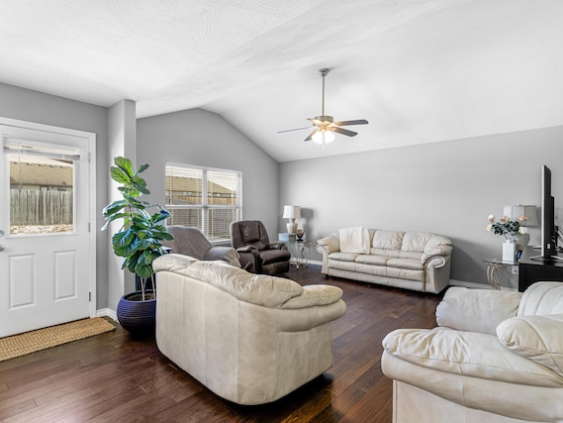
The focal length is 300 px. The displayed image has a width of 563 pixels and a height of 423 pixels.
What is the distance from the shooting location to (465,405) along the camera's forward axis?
112cm

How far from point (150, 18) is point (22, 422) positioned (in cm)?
271

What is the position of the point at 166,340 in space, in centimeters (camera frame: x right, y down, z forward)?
(-99, 111, 260)

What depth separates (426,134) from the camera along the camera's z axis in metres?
5.28

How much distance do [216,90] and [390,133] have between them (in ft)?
10.7

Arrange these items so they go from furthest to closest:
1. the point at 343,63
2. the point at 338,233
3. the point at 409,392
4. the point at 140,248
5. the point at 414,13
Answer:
the point at 338,233
the point at 343,63
the point at 140,248
the point at 414,13
the point at 409,392

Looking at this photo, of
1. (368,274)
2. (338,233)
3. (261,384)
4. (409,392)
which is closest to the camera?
(409,392)

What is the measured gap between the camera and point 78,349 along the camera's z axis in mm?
2881

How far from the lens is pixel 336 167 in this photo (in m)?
6.68

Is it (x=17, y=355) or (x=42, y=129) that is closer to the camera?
(x=17, y=355)

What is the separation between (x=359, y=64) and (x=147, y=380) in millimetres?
4198

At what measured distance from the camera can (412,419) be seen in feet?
4.14

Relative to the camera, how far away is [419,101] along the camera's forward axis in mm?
4570

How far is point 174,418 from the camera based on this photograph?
192 cm

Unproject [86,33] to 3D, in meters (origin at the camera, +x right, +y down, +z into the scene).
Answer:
(-1.39, -1.27, 2.16)

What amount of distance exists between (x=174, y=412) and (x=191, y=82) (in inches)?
117

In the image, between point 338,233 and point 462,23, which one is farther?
point 338,233

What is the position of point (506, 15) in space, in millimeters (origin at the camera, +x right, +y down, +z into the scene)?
(2174, -1895, 2921)

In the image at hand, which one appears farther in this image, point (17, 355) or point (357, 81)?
point (357, 81)

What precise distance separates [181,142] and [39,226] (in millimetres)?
2800

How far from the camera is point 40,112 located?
129 inches

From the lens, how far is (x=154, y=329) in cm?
318

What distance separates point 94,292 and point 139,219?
1.30m
